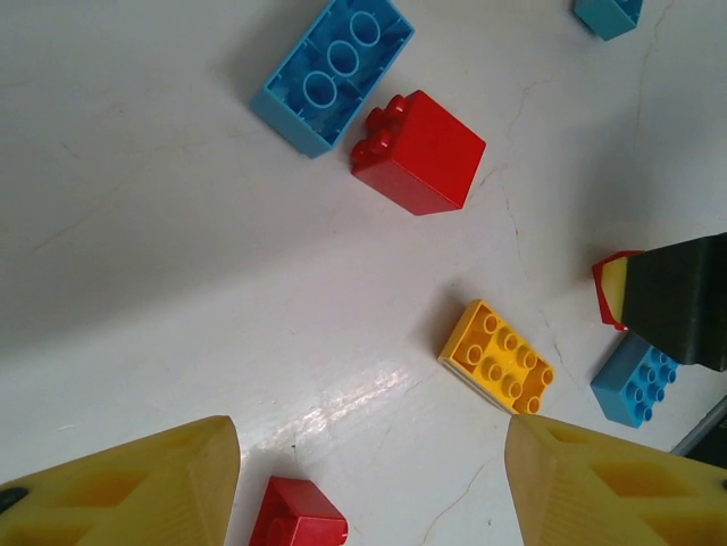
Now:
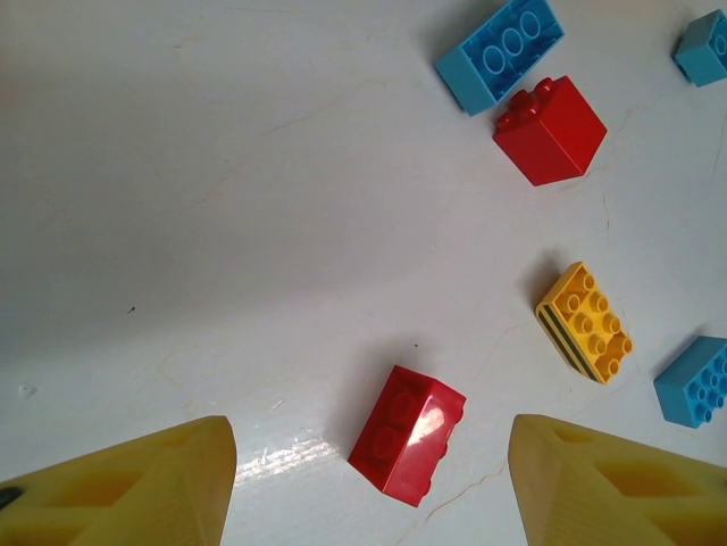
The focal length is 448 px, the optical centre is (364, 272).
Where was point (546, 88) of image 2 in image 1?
[398, 108]
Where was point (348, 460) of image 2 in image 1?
out of view
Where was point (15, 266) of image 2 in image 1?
out of view
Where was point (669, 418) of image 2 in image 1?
[611, 418]
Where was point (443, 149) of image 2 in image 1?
[286, 206]
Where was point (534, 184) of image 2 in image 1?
[414, 214]
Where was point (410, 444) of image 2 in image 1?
out of view
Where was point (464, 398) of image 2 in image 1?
[345, 519]
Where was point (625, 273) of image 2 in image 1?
[544, 280]
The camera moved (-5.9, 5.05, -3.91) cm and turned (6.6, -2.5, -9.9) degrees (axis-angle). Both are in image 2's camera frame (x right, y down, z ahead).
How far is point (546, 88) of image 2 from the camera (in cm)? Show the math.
In image 1: (398, 108)
Lens distortion: small
Corrected for the turn = (398, 108) rotated by (-6.6, 2.5, 9.9) degrees = (439, 173)
Disparity in x = 439 - 546 = -107 px
Pixels from centre = 439 - 364 = 75 px
Depth = (focal length · move right - pixels from centre · move ahead) / disparity = (448 · (-5.9) - 75 · (-3.91)) / (-107) = (-2643.2 - (-293.25)) / (-107) = -2349.95 / (-107) = 22.0 cm
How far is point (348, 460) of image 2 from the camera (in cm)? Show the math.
In image 1: out of view, so can't triangulate
Depth ≈ 19.5 cm
